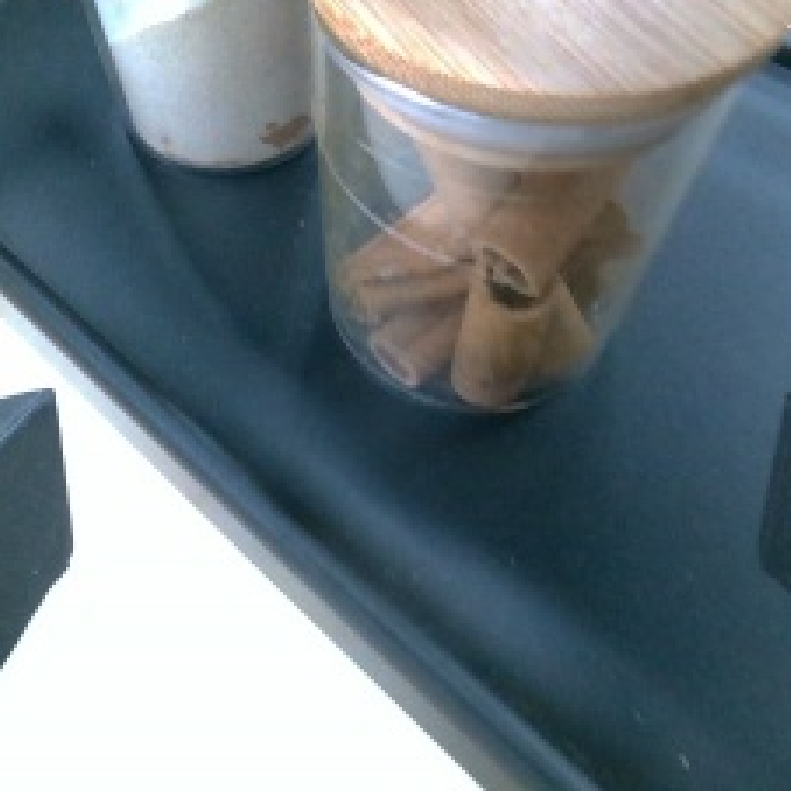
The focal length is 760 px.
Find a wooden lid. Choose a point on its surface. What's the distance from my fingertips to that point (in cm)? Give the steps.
Where the fingertips would meet: pixel (405, 414), depth ≈ 11.2 cm
Wooden lid: pixel (572, 36), depth ≈ 9.3 cm
Forward = object depth − fingertip depth = 9.3 − 11.2 = -1.9 cm
Right of the fingertips ≈ 1.9 cm
Down from the fingertips ≈ -4.7 cm
Straight-line distance = √(forward² + right² + down²) = √((-1.9)² + 1.9² + (-4.7)²) = 5.4 cm
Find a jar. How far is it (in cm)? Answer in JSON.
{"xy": [530, 71], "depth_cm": 9.0}
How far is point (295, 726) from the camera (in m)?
0.139
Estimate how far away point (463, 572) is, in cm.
14.5
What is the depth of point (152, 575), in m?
0.154
